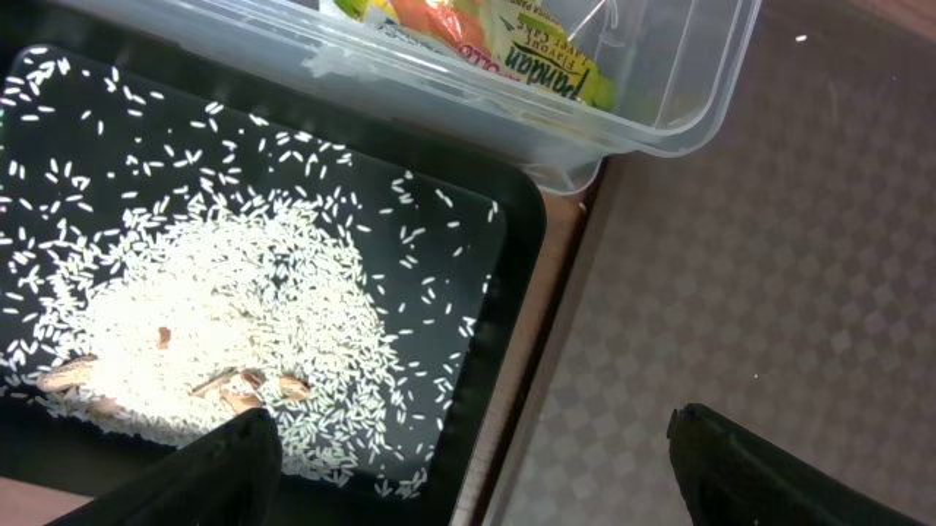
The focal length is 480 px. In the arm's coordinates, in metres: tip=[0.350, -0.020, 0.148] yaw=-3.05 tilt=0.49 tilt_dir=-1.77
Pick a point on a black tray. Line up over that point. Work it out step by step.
Black tray: pixel (60, 455)
Going straight down, the gripper lands at: (425, 332)
Error right in the image ≈ -0.168 m
Error up in the image ≈ -0.055 m
Image right, in the arm's axes = (cos(yaw), sin(yaw)) = (cos(-3.05), sin(-3.05)) = (-0.996, -0.091)
Image up, in the arm's axes = (-sin(yaw), cos(yaw)) = (0.091, -0.996)
Move = error right × image right + error up × image up = -0.168 × (-0.996, -0.091) + (-0.055) × (0.091, -0.996) = (0.162, 0.070) m
Goal = tip + move = (0.350, -0.020) + (0.162, 0.070) = (0.512, 0.050) m
Length of the move = √(0.162² + 0.070²) = 0.176 m
Lined up to begin with (within 0.02 m)? 0.176 ≥ 0.02, so no
